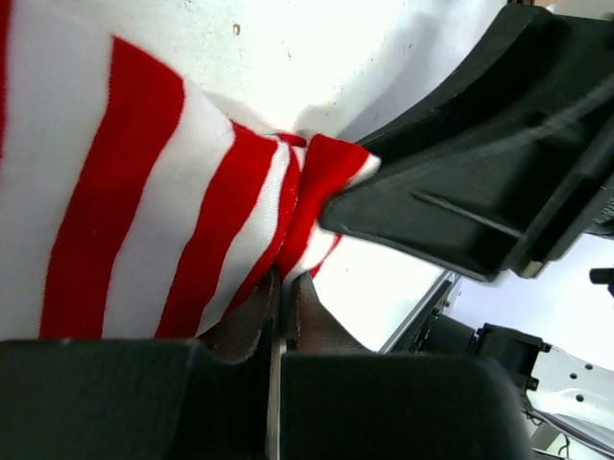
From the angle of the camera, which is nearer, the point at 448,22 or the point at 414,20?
the point at 414,20

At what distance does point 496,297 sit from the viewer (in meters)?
0.737

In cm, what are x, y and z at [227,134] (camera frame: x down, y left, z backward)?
(-3.0, 2.4, -11.3)

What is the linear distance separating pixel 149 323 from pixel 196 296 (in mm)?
18

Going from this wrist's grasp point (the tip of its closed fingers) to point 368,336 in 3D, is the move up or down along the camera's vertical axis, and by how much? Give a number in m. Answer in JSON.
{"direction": "down", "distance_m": 0.076}

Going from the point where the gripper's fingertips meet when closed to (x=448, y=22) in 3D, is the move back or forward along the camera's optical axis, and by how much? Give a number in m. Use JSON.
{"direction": "forward", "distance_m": 0.075}

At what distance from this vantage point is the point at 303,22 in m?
0.125

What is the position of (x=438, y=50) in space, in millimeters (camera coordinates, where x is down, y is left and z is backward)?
(-111, -81, -227)

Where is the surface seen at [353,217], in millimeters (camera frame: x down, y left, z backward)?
(-6, -18, -138)

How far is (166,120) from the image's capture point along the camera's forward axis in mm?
95

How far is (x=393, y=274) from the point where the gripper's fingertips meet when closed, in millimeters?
200

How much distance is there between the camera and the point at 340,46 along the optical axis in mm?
146

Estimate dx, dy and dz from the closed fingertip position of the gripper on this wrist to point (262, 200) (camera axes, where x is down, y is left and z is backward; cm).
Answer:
(-2.9, 0.9, 1.8)

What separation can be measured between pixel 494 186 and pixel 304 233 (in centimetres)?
7.5

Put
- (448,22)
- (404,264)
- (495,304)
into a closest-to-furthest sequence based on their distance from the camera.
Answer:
(448,22)
(404,264)
(495,304)

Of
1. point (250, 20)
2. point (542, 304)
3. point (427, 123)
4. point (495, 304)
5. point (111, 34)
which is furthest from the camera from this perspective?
point (495, 304)

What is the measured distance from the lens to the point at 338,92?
0.513 ft

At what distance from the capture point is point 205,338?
0.080 meters

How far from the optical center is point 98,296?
102mm

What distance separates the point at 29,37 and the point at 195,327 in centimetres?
9.8

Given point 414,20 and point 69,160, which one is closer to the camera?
point 69,160

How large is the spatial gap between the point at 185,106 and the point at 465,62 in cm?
12.7

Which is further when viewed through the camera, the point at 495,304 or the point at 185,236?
the point at 495,304

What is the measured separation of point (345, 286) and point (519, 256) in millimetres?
115

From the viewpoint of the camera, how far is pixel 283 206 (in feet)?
0.458

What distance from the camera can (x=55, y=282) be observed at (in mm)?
90

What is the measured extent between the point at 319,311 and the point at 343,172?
0.187ft
